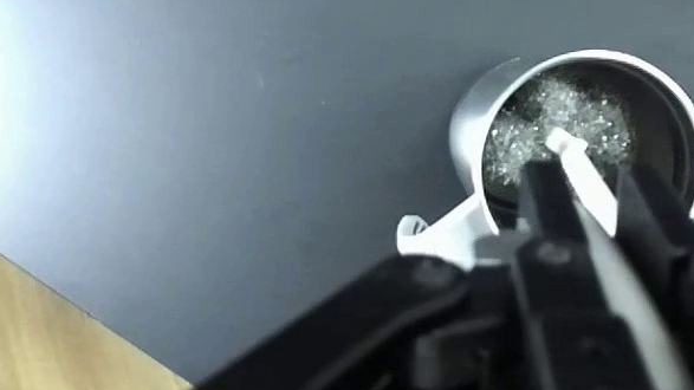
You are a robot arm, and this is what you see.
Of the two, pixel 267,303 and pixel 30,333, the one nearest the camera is pixel 267,303.
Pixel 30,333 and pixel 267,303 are 92.6 centimetres apart.
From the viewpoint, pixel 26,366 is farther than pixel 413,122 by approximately 84.7 centimetres.
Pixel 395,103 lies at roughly 53.7 centimetres from the camera.
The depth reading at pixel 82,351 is 137.3 centimetres.
